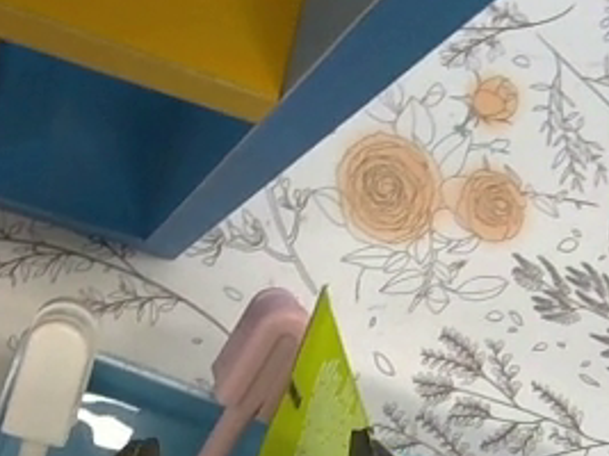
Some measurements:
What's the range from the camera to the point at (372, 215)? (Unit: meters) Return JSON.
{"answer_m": 0.315}

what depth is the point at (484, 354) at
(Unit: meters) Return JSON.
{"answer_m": 0.319}

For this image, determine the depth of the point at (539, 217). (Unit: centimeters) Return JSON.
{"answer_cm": 33.8}

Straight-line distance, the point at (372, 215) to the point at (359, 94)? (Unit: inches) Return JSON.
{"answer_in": 6.8}

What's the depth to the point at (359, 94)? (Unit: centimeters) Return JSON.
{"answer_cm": 14.4}

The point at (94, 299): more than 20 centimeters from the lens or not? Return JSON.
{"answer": true}

